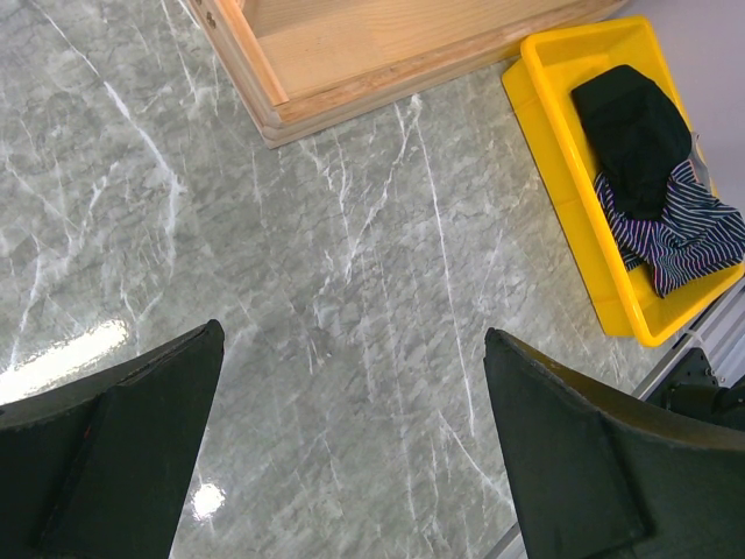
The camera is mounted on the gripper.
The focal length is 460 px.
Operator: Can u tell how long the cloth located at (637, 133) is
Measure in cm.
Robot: 17.8 cm
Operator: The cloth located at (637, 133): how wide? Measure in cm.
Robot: 10.9 cm
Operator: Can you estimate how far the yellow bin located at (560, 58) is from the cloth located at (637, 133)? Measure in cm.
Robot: 13.4 cm
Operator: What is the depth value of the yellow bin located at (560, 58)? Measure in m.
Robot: 0.572 m
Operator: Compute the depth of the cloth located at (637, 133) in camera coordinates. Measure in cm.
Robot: 55.4 cm
